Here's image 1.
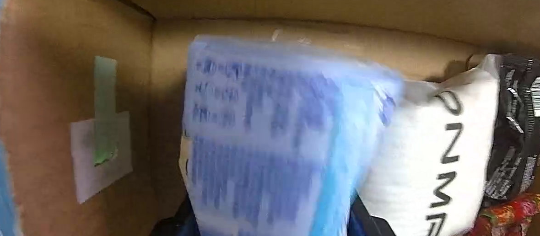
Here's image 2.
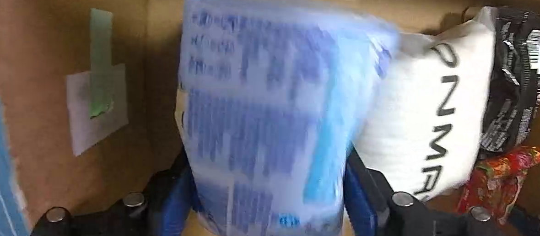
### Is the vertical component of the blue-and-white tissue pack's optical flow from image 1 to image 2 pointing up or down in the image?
up

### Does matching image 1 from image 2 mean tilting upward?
yes

